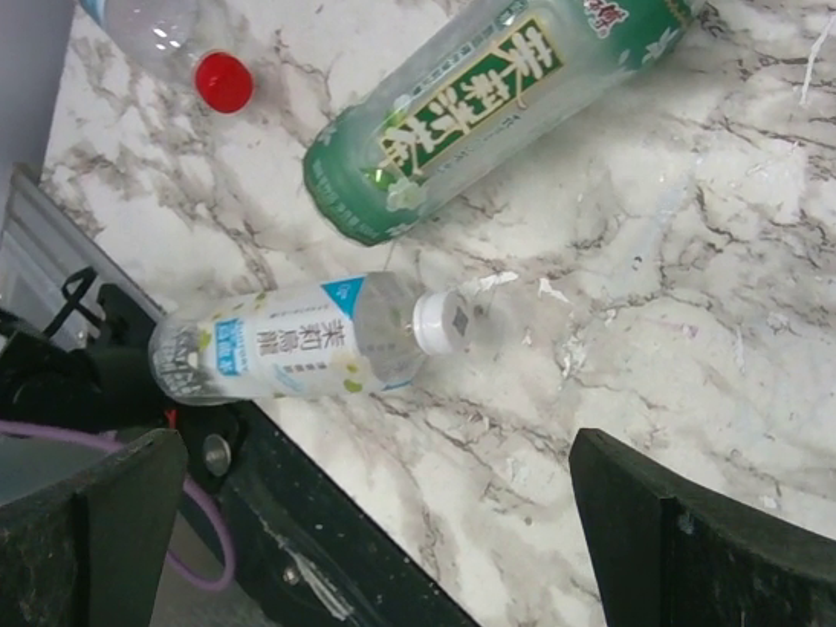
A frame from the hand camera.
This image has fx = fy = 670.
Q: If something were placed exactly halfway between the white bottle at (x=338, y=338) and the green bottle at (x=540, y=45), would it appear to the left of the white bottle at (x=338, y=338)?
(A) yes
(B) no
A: B
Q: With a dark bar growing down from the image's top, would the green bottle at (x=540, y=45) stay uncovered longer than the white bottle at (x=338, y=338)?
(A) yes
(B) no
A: B
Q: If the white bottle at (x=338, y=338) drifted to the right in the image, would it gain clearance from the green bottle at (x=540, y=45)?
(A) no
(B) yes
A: A
